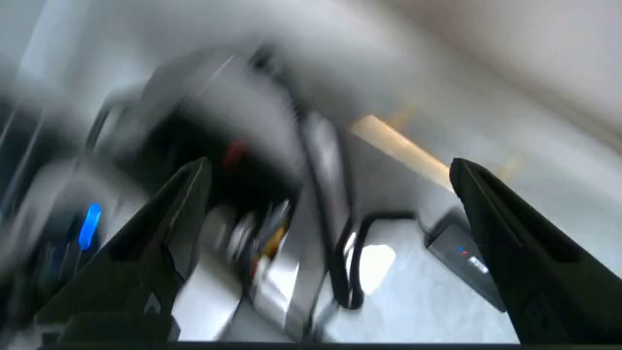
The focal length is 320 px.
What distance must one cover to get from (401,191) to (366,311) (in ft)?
1.063

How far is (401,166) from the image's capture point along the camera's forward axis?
75.7 centimetres

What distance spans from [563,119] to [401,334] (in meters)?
0.614

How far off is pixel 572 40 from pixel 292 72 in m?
0.589

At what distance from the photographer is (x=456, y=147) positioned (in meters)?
0.714

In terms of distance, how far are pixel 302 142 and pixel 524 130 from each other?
0.493 m

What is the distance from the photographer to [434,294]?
30.08 inches

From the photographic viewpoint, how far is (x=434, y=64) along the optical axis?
0.696m

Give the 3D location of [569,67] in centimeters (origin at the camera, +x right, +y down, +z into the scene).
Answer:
(52.1, -21.4, 62.7)

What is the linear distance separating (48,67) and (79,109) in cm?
17.8

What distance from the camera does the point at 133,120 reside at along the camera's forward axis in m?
0.605

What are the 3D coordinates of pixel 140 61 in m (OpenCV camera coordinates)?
(-0.479, -0.322, 0.902)

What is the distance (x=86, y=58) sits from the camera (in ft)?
3.123

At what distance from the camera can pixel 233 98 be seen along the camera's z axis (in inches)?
20.85

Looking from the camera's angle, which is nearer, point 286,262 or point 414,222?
point 286,262

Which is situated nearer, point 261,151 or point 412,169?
point 261,151

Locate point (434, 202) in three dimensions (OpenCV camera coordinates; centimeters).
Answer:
(29.8, 6.6, 74.5)

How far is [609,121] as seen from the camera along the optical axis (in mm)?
621

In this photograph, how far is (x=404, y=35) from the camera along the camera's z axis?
70.8 centimetres

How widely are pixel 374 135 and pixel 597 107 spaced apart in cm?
44.0

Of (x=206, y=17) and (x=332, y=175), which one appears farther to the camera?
(x=206, y=17)
